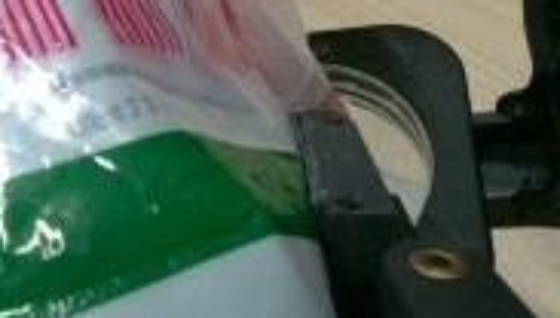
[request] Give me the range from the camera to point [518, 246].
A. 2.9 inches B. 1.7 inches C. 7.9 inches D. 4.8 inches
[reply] C
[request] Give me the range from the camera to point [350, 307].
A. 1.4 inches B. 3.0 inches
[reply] B
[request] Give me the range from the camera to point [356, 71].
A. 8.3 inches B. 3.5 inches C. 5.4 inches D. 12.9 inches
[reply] C
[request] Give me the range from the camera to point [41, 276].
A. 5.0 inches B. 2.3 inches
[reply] B
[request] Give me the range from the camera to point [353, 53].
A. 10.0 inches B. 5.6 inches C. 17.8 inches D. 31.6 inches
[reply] B
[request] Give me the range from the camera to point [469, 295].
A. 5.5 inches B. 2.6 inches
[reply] B
